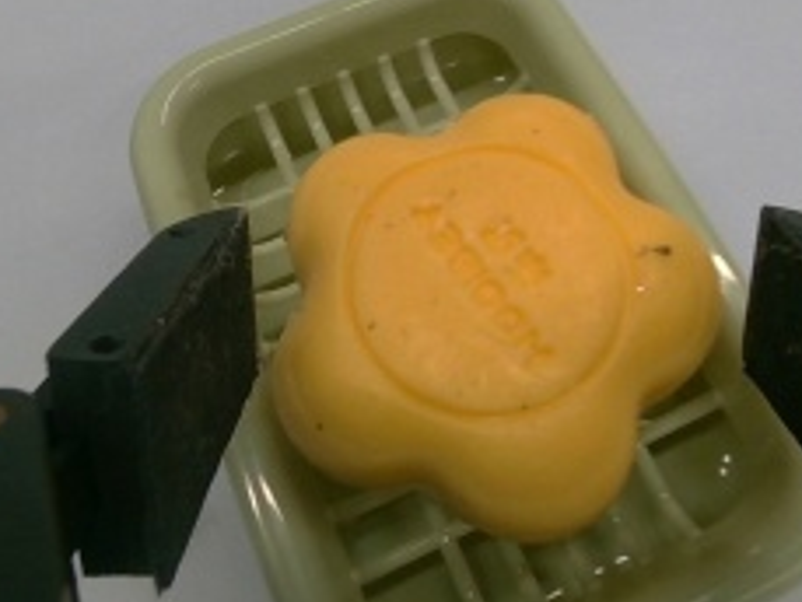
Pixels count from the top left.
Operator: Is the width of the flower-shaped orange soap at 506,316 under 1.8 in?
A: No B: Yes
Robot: A
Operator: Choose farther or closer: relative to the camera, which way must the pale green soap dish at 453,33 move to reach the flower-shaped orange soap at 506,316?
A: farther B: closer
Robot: B
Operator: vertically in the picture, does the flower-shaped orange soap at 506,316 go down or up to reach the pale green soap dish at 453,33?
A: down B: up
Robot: B
